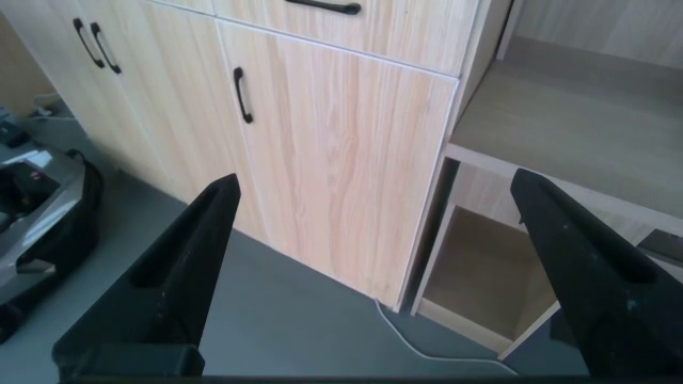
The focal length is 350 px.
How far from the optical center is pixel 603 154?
1.720 ft

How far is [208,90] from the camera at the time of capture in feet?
2.346

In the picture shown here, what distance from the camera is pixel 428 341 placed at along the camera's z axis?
38.98 inches

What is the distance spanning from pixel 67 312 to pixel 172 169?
510 millimetres

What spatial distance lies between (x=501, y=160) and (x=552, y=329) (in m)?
0.744

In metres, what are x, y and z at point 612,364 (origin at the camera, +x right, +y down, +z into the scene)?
(0.062, 0.036, 0.081)

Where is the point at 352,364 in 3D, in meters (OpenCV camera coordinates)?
(0.030, 0.432, 0.951)

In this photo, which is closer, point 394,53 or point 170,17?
point 394,53

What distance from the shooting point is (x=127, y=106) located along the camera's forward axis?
0.924 metres

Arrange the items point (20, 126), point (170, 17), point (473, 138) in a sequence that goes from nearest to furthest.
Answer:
1. point (473, 138)
2. point (170, 17)
3. point (20, 126)

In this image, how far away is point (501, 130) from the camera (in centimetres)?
55.6

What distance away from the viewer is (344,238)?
2.779 ft

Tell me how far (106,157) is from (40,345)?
2.026 feet

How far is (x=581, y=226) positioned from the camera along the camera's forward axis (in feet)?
0.320

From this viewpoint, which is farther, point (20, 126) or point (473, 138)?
point (20, 126)

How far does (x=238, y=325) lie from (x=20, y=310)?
2.043 ft

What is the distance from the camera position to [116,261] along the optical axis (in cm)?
111.8

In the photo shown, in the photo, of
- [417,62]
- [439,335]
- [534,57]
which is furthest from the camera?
[439,335]

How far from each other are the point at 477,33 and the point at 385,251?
1.641 feet

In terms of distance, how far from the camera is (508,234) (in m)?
1.065

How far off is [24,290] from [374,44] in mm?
1165

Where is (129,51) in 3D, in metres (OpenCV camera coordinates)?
(-0.462, -0.334, 0.758)

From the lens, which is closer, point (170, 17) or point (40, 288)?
point (170, 17)
